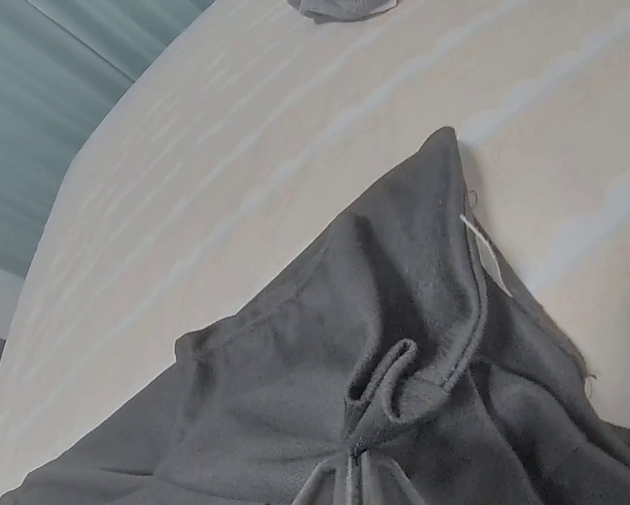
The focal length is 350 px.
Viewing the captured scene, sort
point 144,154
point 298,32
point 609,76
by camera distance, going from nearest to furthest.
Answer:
point 609,76
point 298,32
point 144,154

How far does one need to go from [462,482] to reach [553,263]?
0.084 m

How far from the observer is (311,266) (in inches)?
6.26

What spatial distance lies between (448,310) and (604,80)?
0.456 ft

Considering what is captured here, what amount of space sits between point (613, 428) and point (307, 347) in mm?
118

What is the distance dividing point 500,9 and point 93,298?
47.8 cm

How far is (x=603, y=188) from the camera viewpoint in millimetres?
111

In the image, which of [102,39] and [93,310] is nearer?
[93,310]

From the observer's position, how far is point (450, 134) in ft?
0.469

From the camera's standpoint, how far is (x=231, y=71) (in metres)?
0.423

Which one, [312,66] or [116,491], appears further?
[312,66]

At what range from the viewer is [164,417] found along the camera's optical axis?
0.188 meters

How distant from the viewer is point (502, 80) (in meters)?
0.164

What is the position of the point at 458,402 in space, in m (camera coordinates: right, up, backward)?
(0.045, -0.047, -0.100)

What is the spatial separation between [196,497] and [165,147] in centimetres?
41.3

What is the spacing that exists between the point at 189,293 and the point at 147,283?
77mm

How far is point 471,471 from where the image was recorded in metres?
0.089

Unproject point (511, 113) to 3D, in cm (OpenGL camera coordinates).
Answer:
(9.5, 7.0, -15.3)

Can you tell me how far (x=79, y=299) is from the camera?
414mm

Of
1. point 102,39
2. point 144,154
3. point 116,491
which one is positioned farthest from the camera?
point 102,39

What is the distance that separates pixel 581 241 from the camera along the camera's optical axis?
110mm

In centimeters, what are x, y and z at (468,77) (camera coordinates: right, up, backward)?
(8.5, 10.1, -18.0)

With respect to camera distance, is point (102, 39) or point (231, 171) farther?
point (102, 39)
